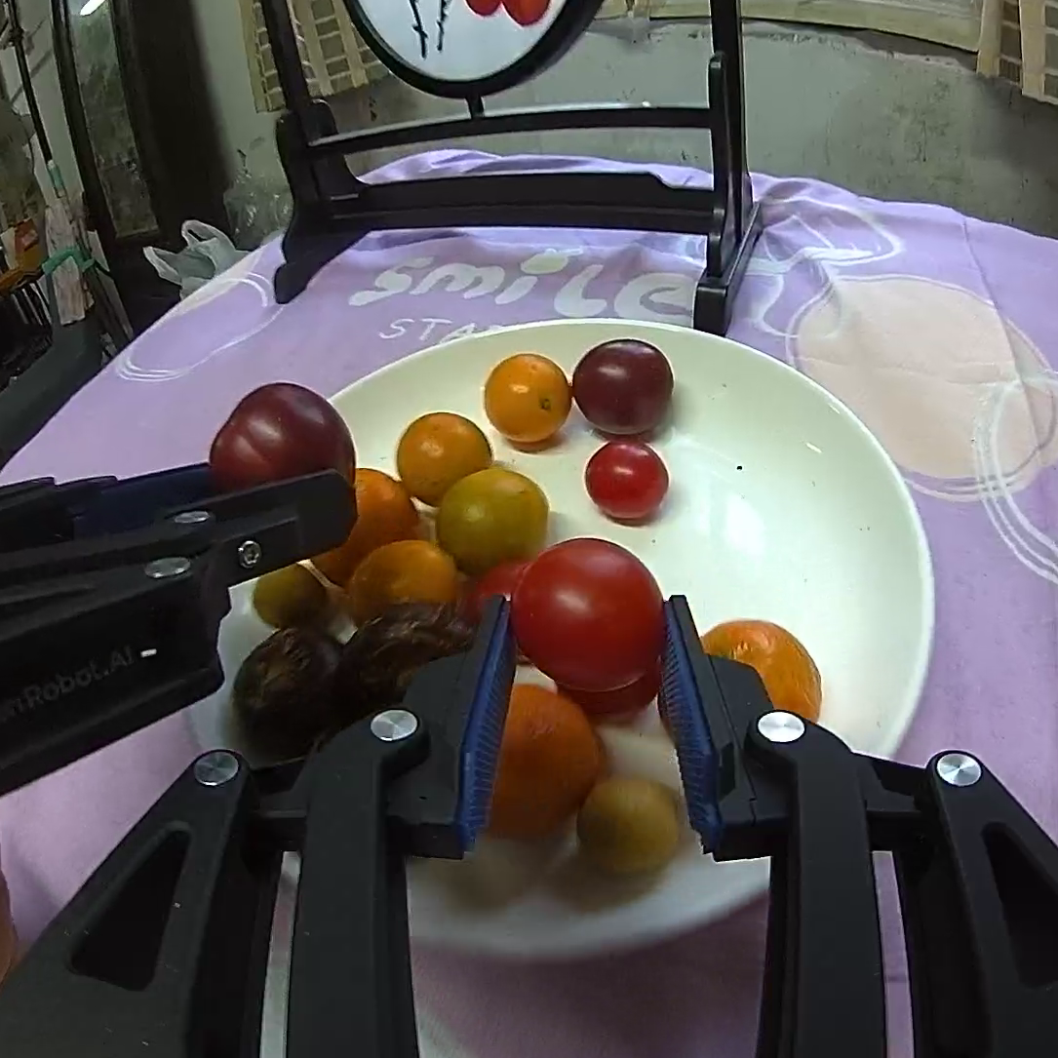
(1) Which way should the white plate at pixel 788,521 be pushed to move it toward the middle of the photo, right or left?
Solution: Left
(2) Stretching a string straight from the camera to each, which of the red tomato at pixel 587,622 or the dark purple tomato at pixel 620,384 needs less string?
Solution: The red tomato
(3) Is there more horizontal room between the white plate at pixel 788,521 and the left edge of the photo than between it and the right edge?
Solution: Yes
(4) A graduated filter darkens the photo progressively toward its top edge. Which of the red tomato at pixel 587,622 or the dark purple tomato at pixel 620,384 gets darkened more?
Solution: The dark purple tomato
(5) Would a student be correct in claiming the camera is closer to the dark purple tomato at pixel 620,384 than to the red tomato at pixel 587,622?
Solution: No
